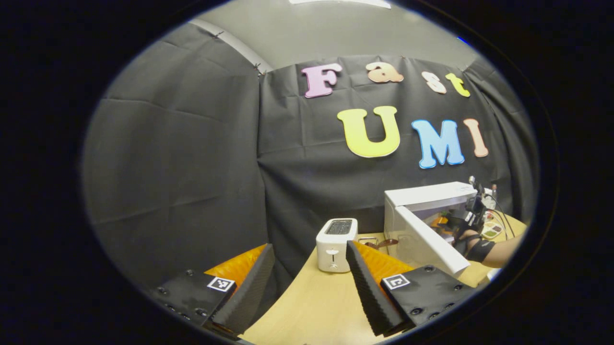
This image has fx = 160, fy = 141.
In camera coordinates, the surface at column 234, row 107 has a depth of 28.4 inches.
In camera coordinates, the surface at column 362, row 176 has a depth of 29.9 inches.
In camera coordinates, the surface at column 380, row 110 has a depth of 29.0 inches.
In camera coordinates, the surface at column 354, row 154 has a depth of 30.1 inches.
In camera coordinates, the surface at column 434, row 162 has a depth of 25.9 inches.
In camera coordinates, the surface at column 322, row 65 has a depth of 34.0 inches.
